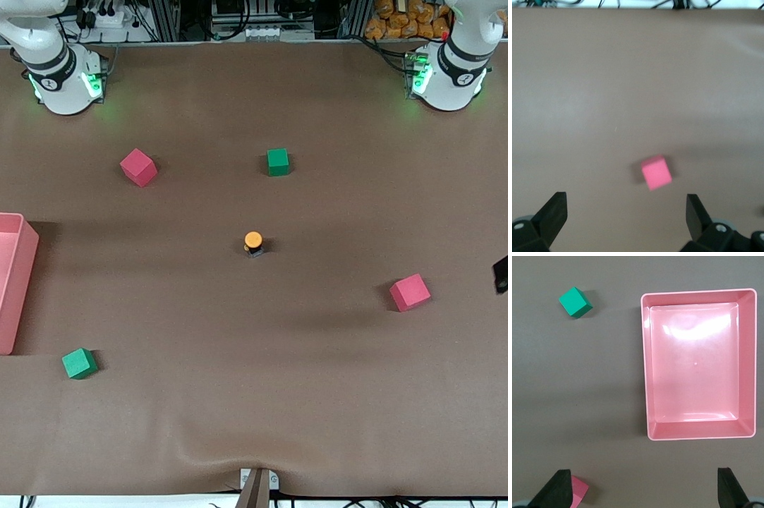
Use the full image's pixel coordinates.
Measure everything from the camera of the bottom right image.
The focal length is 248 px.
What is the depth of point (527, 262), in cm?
60.8
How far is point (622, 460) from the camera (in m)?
0.677
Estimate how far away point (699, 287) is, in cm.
60.2
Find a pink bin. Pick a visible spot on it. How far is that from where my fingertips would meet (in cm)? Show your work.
Where the fingertips would meet: pixel (644, 471), depth: about 16.4 cm
Pink bin: pixel (746, 364), depth: about 57.6 cm
Forward = object depth - fingertip depth = 57.6 - 16.4 = 41.2 cm
Right of the fingertips: about 20.9 cm
Down from the fingertips: about -9.9 cm
Total distance = sqrt(forward^2 + right^2 + down^2) = sqrt(41.2^2 + 20.9^2 + (-9.9)^2) = 47.2 cm
